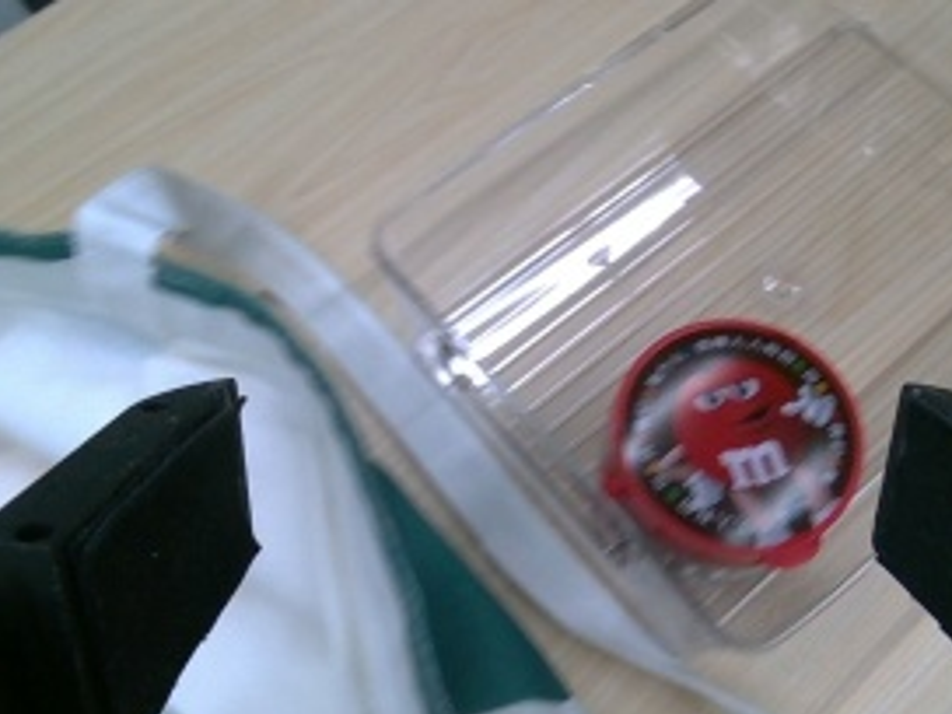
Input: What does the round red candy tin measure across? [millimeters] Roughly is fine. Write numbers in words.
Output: sixty-two millimetres
